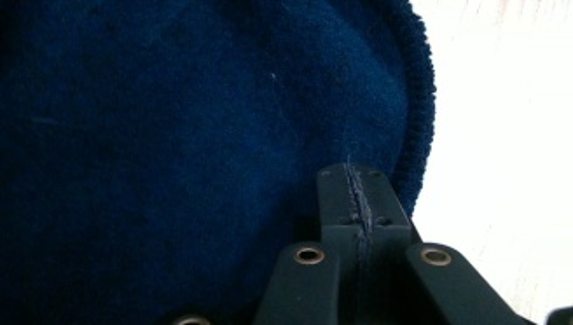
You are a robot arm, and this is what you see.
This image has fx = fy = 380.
the depth at the garment at pixel (161, 119)?
=> 9.8 centimeters
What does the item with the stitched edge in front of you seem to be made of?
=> Soft, fuzzy fabric.
The garment at pixel (161, 119) to the point at (138, 20), how far?
=> 2.8 centimeters
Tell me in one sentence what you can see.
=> A dark blue piece of fabric with a stitched edge lies on a pale surface, with the dark gripper fingers over it.
I'd like the distance from the camera to the point at (175, 27).
=> 10.6 centimeters
Which of the two, the point at (269, 159) or the point at (498, 23), is further from the camera?
=> The point at (498, 23)
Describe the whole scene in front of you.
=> Dark blue, soft-looking fabric fills most of the view, and its curved, thickly stitched edge runs down the right side. A pale, nearly white surface shows beyond that edge. My dark gripper fingers reach in from the bottom, with brass-coloured ring fittings on them and their tips close together over the fabric.
